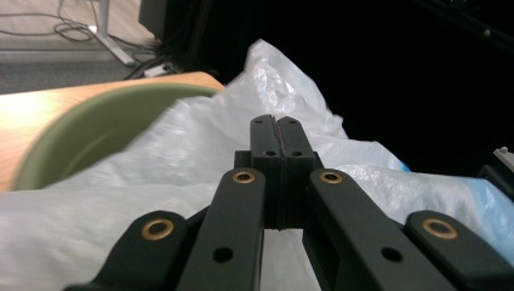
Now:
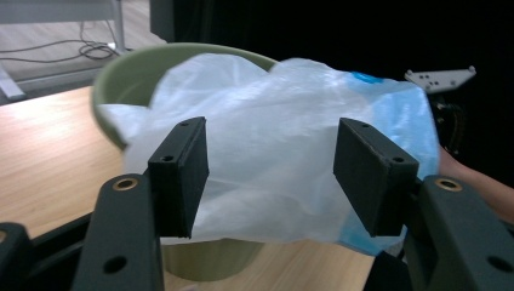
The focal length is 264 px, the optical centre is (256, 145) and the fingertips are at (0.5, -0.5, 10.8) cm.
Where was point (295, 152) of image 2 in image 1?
out of view
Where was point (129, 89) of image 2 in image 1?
[96, 141]
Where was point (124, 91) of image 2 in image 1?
[87, 146]
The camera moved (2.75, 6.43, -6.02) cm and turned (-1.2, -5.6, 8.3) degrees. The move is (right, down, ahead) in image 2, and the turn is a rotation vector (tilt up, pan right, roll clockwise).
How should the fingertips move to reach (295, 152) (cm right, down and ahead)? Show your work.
Match in image 1: out of view, so can't triangulate
Estimated depth ≈ 14.5 cm
Right of the camera = (x − centre x) × depth ÷ focal length = (295 − 256) × 14.5 ÷ 264 = 2.1 cm
Down from the camera = (y − centre y) × depth ÷ focal length = (152 − 145) × 14.5 ÷ 264 = 0.4 cm
From the fingertips = (right, down, depth) − fingertips = (2.1, 0.4, 14.5) − (0.5, -0.5, 10.8) = (1.6, 0.9, 3.7) cm
If I closed now, would that point be between the fingertips? no
